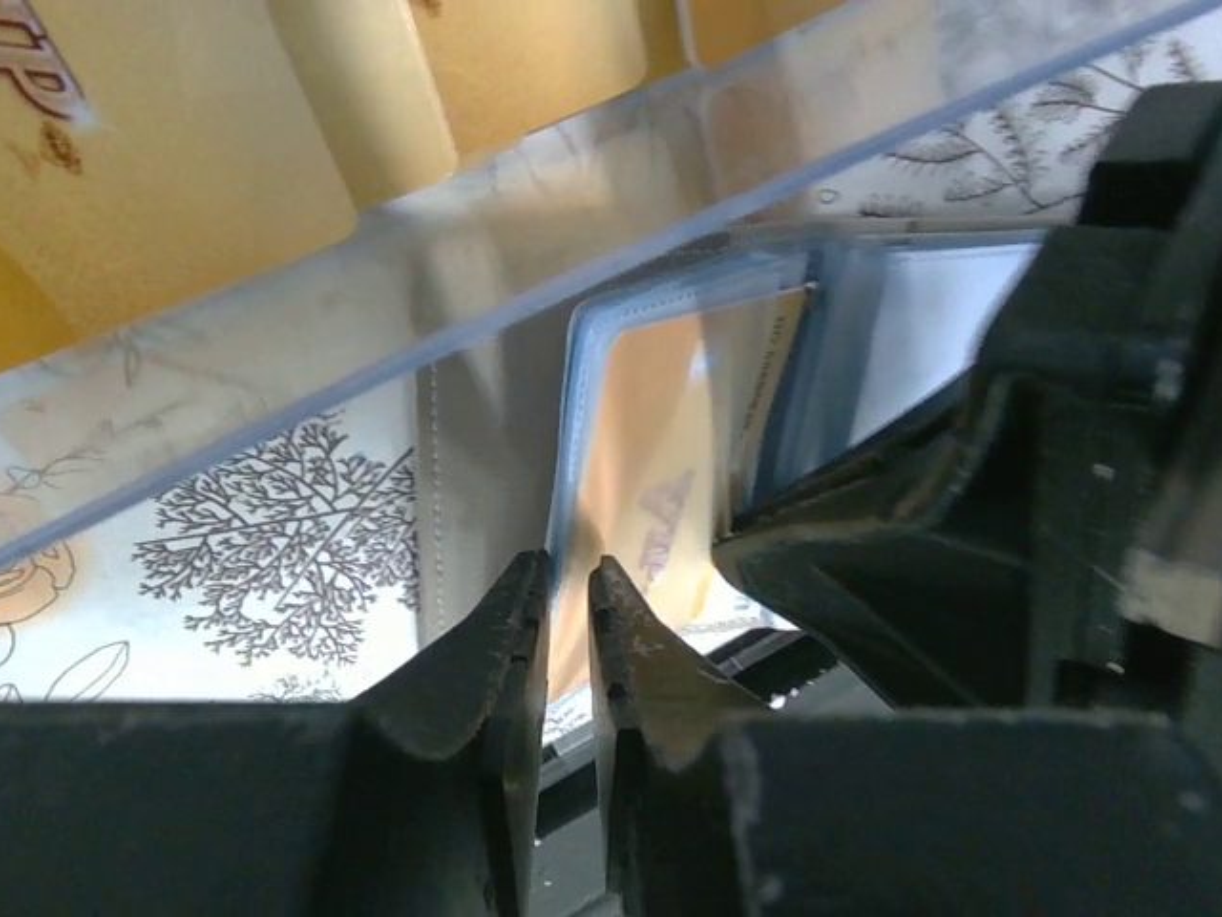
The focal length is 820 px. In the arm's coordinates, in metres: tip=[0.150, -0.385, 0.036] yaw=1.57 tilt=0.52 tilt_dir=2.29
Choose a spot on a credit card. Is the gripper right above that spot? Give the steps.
Credit card: at (653, 488)
Where the gripper would land: (519, 500)
Error right in the image ≈ 0.027 m
Error up in the image ≈ 0.001 m
Image right, in the arm's axes = (cos(yaw), sin(yaw)) = (cos(1.57), sin(1.57)) = (0.001, 1.000)
Image up, in the arm's axes = (-sin(yaw), cos(yaw)) = (-1.000, 0.001)
Move = error right × image right + error up × image up = 0.027 × (0.001, 1.000) + 0.001 × (-1.000, 0.001) = (-0.001, 0.027) m
Target = tip + move = (0.150, -0.385) + (-0.001, 0.027) = (0.149, -0.358) m
Distance to move = √((-0.001)² + 0.027²) = 0.027 m
Lined up (within 0.02 m)? 0.027 ≥ 0.02, so no
